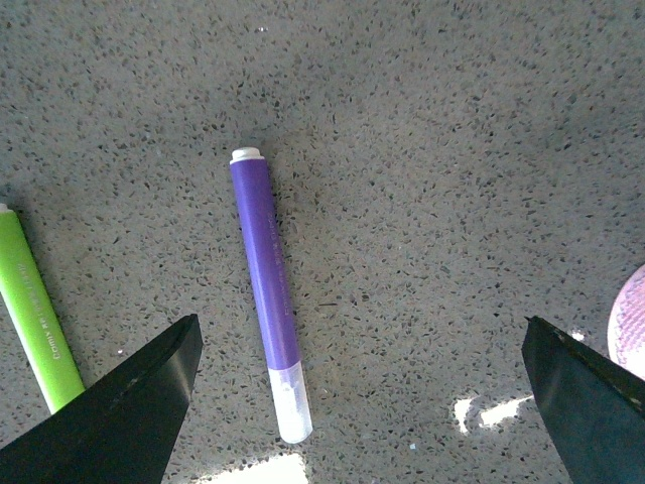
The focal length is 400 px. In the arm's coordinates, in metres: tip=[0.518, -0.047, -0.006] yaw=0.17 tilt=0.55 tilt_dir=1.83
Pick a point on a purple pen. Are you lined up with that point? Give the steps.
Purple pen: at (266, 281)
Where the gripper would land: (348, 298)
Error right in the picture ~ -0.035 m
Error up in the picture ~ 0.007 m
Picture right, in the arm's axes = (cos(yaw), sin(yaw)) = (cos(0.17), sin(0.17)) = (0.986, 0.169)
Picture up, in the arm's axes = (-sin(yaw), cos(yaw)) = (-0.169, 0.986)
Move = error right * picture right + error up * picture up = -0.035 * (0.986, 0.169) + 0.007 * (-0.169, 0.986) = (-0.036, 0.001) m
Target = tip + move = (0.518, -0.047) + (-0.036, 0.001) = (0.482, -0.046) m
Length of the move = sqrt((-0.036)**2 + 0.001**2) = 0.036 m
Lined up (within 0.02 m)? 0.036 >= 0.02, so no
